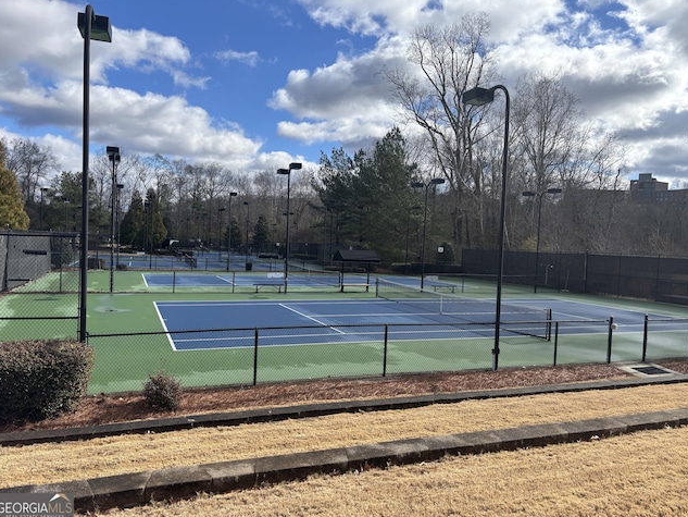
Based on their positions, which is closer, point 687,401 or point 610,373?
point 687,401

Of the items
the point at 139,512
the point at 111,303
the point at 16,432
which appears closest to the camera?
the point at 139,512

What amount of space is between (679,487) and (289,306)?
59.6 ft

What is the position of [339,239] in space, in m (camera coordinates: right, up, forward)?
(-0.47, 2.01, 55.03)

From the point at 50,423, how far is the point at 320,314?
512 inches

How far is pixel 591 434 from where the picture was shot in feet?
18.5

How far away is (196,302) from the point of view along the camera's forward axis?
2237 centimetres

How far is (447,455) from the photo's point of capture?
5.00 m

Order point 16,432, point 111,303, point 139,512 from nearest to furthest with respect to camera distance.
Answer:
point 139,512, point 16,432, point 111,303

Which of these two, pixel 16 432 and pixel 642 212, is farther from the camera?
pixel 642 212

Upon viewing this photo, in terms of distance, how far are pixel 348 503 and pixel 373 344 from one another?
1019cm

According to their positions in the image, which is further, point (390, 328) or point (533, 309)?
point (533, 309)

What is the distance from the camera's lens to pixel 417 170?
53.6 meters

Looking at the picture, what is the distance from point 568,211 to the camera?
51.4m

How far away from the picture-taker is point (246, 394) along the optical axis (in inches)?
345

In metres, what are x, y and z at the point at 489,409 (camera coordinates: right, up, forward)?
(2.09, -2.17, 7.26)

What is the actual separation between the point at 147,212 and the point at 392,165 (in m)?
30.7

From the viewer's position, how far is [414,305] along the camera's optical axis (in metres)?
23.4

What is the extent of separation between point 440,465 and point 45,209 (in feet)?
255

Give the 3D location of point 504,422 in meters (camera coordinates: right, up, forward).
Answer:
(2.07, -2.11, 6.52)

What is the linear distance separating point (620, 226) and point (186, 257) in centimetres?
4159

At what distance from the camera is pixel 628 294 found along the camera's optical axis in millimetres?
30535

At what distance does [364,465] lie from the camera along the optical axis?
4686 millimetres
